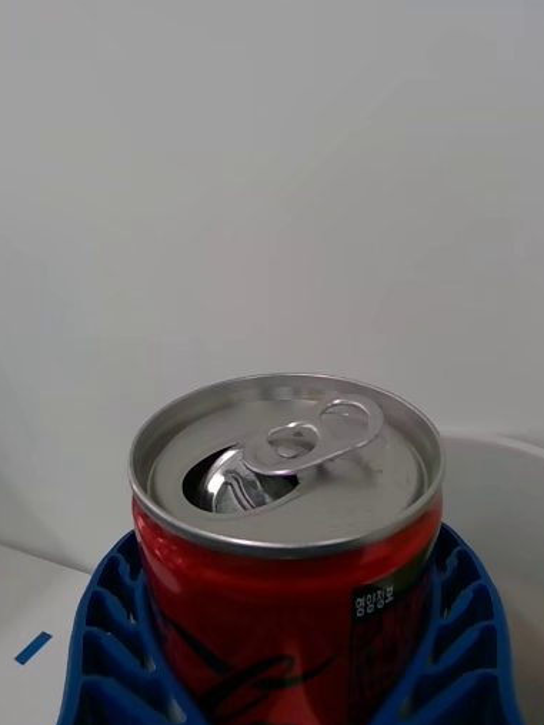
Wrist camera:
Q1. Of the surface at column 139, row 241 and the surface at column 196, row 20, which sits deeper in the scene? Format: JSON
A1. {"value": "surface at column 139, row 241"}

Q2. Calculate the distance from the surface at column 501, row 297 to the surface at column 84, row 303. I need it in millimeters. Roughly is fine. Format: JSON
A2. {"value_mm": 342}

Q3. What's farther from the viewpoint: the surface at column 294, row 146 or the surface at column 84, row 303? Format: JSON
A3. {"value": "surface at column 84, row 303"}

